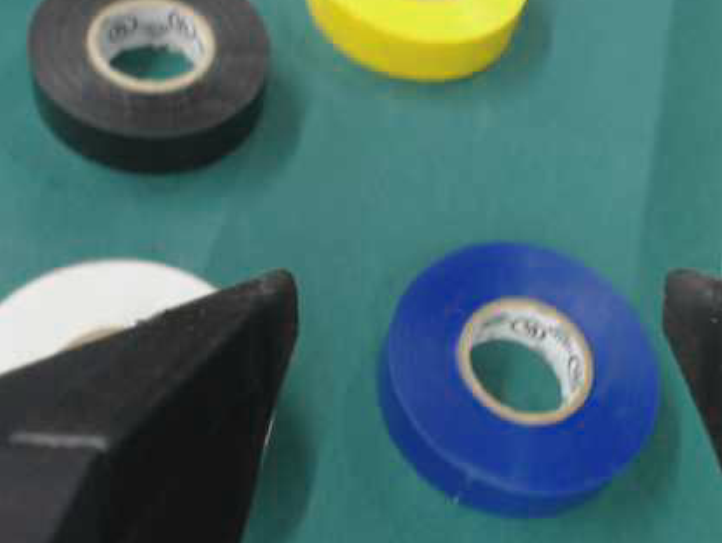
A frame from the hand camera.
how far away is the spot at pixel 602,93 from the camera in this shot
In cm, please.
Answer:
38.1cm
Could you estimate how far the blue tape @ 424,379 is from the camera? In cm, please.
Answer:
29.2cm
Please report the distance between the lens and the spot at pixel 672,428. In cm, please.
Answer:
31.7cm
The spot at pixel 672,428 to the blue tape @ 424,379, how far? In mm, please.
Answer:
77mm
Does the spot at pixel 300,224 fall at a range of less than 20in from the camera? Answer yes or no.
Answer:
yes
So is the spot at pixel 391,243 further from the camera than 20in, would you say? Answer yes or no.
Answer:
no
